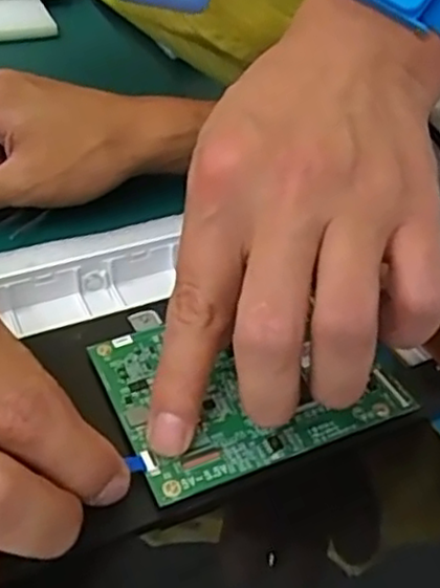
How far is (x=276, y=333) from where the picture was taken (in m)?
0.191

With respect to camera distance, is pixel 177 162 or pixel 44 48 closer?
pixel 177 162

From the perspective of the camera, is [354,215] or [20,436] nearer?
[20,436]

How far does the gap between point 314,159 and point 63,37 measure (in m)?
0.430

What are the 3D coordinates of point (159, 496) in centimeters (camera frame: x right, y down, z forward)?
(-1.8, 5.9, 21.8)

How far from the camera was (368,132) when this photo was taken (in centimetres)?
22.1

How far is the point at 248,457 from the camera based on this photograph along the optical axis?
229 mm

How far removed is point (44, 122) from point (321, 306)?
194 mm

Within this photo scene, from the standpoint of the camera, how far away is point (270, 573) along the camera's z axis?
0.870 ft

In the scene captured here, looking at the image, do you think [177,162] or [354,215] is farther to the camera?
[177,162]

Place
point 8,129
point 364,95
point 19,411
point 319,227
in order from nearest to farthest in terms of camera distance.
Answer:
point 19,411
point 319,227
point 364,95
point 8,129

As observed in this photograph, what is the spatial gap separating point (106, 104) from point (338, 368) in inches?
8.14

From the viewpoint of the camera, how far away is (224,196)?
0.211m

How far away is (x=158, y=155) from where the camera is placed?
0.351 meters

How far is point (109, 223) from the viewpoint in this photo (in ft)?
1.124

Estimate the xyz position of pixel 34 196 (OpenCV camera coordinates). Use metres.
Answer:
(-0.088, -0.046, 0.332)

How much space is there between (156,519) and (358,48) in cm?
16.5

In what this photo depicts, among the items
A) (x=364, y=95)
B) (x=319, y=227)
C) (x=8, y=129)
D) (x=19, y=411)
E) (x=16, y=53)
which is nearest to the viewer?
(x=19, y=411)

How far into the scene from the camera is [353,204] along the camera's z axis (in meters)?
0.205

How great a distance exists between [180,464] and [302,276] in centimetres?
7.2

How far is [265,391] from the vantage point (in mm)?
203

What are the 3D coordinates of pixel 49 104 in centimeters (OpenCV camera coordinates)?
(-8.2, -9.1, 33.4)

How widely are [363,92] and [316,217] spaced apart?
5.6cm
